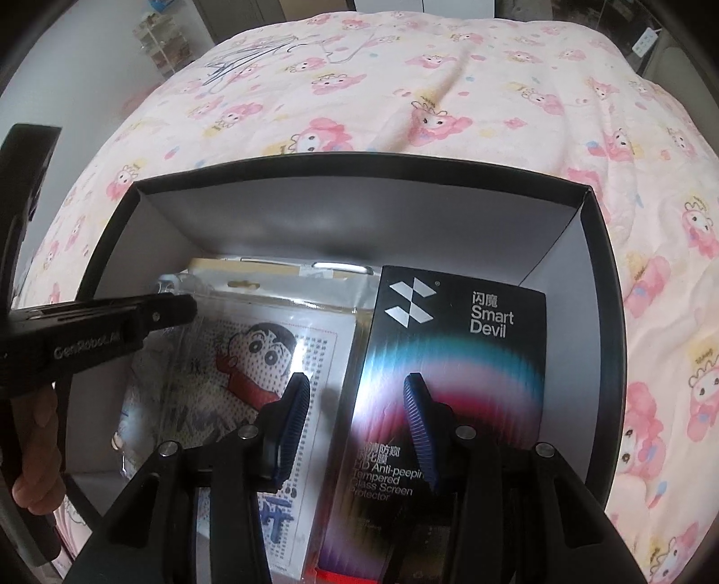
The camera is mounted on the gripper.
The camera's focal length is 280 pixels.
Prompt: Could you figure out which of the spot at 304,145 and the cartoon bead-kit packet at 252,355 is farther away?
Response: The spot at 304,145.

Prompt: Could you figure out which of the black Smart Devil screen-protector box at 454,360 and the spot at 375,239 is farther away?
Response: The spot at 375,239.

Prompt: Could you figure out which of the spot at 134,380 and the spot at 484,407 is farther away?
Response: The spot at 134,380.

Prompt: Could you figure out which of the spot at 464,144 and the spot at 264,135 is farther away?
Response: The spot at 264,135.

Prompt: Depth estimate for the spot at 348,215, please. Round it.
Response: 15cm.

Prompt: How far from the spot at 134,380 is the black Smart Devil screen-protector box at 454,360? Round it.
Response: 22cm.

Prompt: Any idea how far the cartoon bead-kit packet at 252,355 is from the spot at 375,239? Round it.
Response: 10cm.

Prompt: The spot at 464,144 is how far from the spot at 304,145? Round it.
Response: 17cm.

